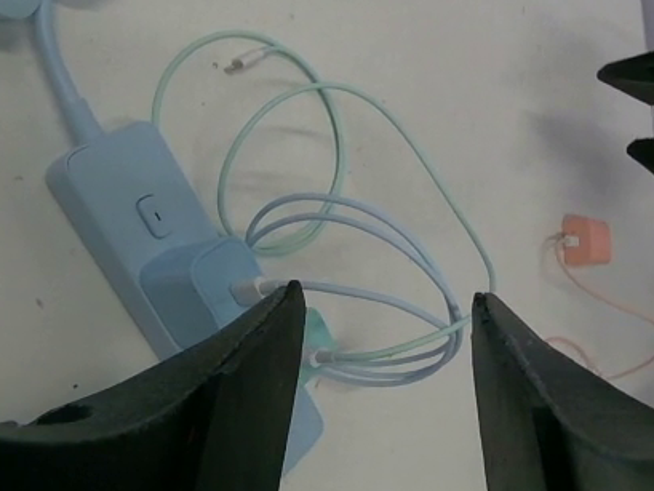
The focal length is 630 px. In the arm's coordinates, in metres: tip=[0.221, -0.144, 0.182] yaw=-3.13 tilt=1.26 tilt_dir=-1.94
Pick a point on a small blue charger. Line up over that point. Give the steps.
Small blue charger: pixel (207, 280)
Going straight down, the gripper lands at: (89, 323)
Gap right in the picture ≈ 0.012 m
Gap up in the picture ≈ 0.015 m
Picture right, in the arm's axes = (cos(yaw), sin(yaw)) = (cos(-3.13), sin(-3.13)) = (-1.000, -0.012)
Picture up, in the arm's axes = (-sin(yaw), cos(yaw)) = (0.012, -1.000)
Move = gap right × picture right + gap up × picture up = 0.012 × (-1.000, -0.012) + 0.015 × (0.012, -1.000) = (-0.012, -0.015) m
Target = tip + move = (0.221, -0.144) + (-0.012, -0.015) = (0.209, -0.159) m
Length of the move = √((-0.012)² + (-0.015)²) = 0.019 m
Lined up already (within 0.02 m)? 0.019 < 0.02, so yes
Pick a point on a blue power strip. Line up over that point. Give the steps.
Blue power strip: pixel (119, 184)
Going straight down, the gripper lands at: (89, 323)
Gap right in the picture ≈ -0.006 m (as if seen from straight overhead; perspective puts the point's pixel right of the landing spot)
Gap up in the picture ≈ 0.055 m
Picture right, in the arm's axes = (cos(yaw), sin(yaw)) = (cos(-3.13), sin(-3.13)) = (-1.000, -0.012)
Picture up, in the arm's axes = (-sin(yaw), cos(yaw)) = (0.012, -1.000)
Move = gap right × picture right + gap up × picture up = -0.006 × (-1.000, -0.012) + 0.055 × (0.012, -1.000) = (0.007, -0.055) m
Target = tip + move = (0.221, -0.144) + (0.007, -0.055) = (0.228, -0.199) m
Length of the move = √(0.007² + (-0.055)²) = 0.055 m
Lined up already (within 0.02 m)? 0.055 ≥ 0.02, so no
